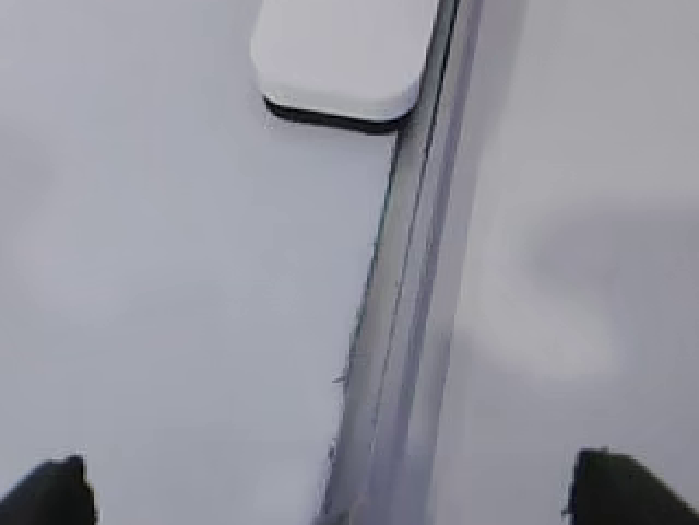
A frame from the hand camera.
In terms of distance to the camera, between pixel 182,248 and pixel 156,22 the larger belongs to pixel 156,22.
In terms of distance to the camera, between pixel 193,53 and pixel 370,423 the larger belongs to pixel 193,53.
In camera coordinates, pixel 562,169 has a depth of 39.2 cm.
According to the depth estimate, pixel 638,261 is 36.9 cm from the camera.
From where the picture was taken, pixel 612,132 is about 40.1 cm away.
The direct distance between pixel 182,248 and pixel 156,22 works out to 10.9 cm.
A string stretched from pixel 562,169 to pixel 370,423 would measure 12.9 cm.
